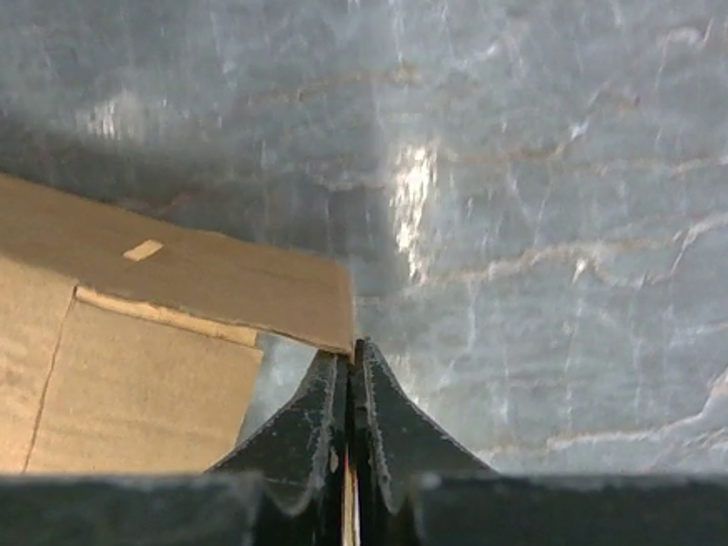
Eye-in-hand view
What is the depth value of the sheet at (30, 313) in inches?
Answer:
4.9
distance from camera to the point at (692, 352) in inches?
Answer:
9.1
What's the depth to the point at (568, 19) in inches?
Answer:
7.9
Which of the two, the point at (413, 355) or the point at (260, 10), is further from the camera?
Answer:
point at (413, 355)
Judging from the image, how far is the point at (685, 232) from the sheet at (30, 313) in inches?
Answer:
7.9
